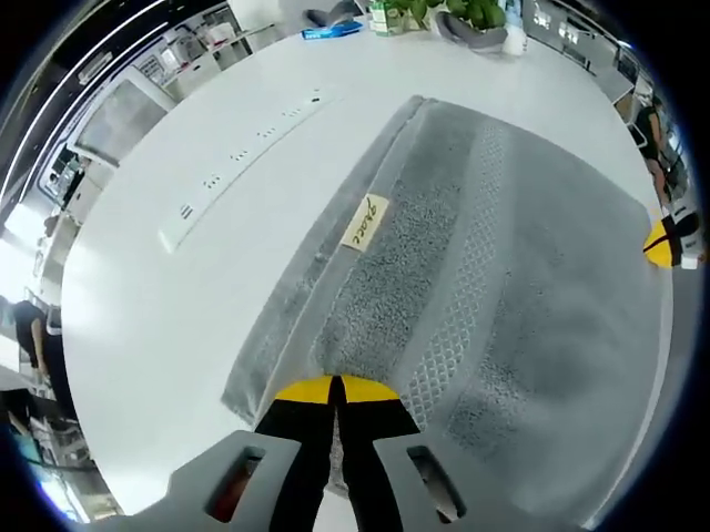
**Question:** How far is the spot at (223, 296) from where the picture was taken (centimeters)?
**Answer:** 15.8 cm

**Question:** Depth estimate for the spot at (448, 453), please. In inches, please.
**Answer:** 1.9 in

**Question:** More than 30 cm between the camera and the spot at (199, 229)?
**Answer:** no

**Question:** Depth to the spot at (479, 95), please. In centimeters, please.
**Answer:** 20.0 cm

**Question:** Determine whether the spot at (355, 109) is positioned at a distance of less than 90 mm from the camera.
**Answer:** no

